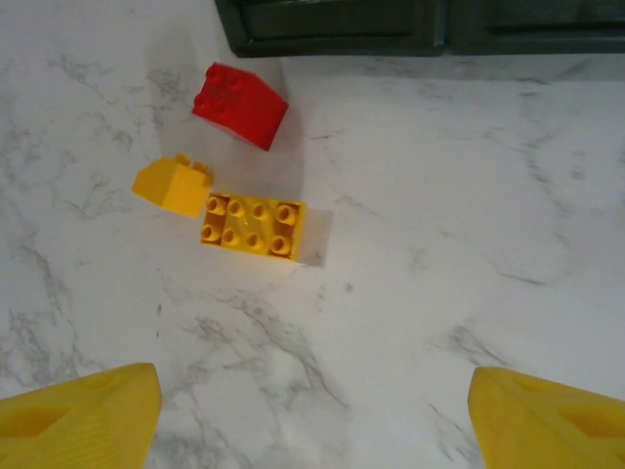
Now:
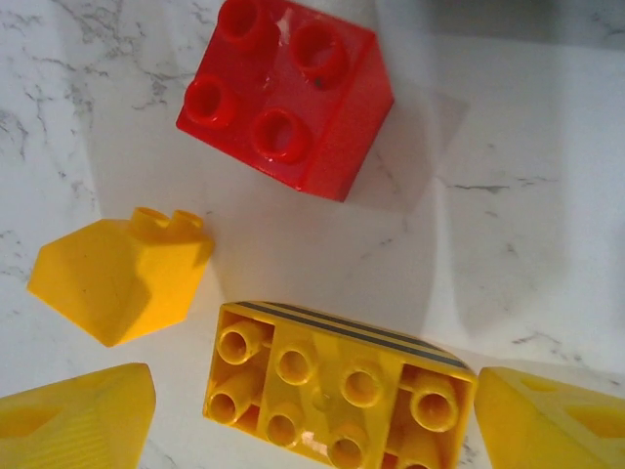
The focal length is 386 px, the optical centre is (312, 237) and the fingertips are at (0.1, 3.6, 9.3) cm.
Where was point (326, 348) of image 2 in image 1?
[248, 200]
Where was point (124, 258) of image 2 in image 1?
[170, 169]
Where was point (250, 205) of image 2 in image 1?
[228, 158]
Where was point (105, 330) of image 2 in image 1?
[159, 200]
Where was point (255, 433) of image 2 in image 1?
[220, 244]
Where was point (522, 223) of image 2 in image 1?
[337, 149]
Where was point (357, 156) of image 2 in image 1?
[269, 127]
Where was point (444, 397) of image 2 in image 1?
[287, 208]
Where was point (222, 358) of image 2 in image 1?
[208, 214]
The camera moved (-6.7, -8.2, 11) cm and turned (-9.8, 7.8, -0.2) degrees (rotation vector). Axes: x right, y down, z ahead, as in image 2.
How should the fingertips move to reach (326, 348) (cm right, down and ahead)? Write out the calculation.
Match in image 1: (248, 200)
Lens distortion: small
Without the rotation = (248, 200) rotated by (9.8, -7.8, 0.2) degrees = (189, 129)
Parallax in y = 129 − 348 = -219 px
Pixels from centre = 129 − 237 = -108 px
Depth = (focal length × move down − pixels from centre × move ahead) / parallax = (386 × (-8.2) − (-108) × 11) / (-219) = (-3165.2 − (-1188)) / (-219) = -1977.2 / (-219) = 9.0 cm
Right of the camera = (x − centre x) × depth / focal length = (326 − 312) × 9.0 / 386 = 0.3 cm
Down from the camera = (y − centre y) × depth / focal length = (348 − 237) × 9.0 / 386 = 2.6 cm
From the fingertips = (right, down, depth) − fingertips = (0.3, 2.6, 9.0) − (0.1, 3.6, 9.3) = (0.2, -1.0, -0.3) cm
Between the fingers? maybe
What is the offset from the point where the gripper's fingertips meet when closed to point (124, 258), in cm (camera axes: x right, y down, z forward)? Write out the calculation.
Match in image 1: (170, 169)
Lens distortion: small
Without the rotation = (170, 169) rotated by (9.8, -7.8, 0.2) degrees = (98, 90)
Parallax in y = 90 − 258 = -168 px
Pixels from centre = 90 − 237 = -147 px
Depth = (focal length × move down − pixels from centre × move ahead) / parallax = (386 × (-8.2) − (-147) × 11) / (-168) = (-3165.2 − (-1617)) / (-168) = -1548.2 / (-168) = 9.2 cm
Right of the camera = (x − centre x) × depth / focal length = (124 − 312) × 9.2 / 386 = -4.5 cm
Down from the camera = (y − centre y) × depth / focal length = (258 − 237) × 9.2 / 386 = 0.5 cm
From the fingertips = (right, down, depth) − fingertips = (-4.5, 0.5, 9.2) − (0.1, 3.6, 9.3) = (-4.6, -3.1, -0.1) cm
Between the fingers? no
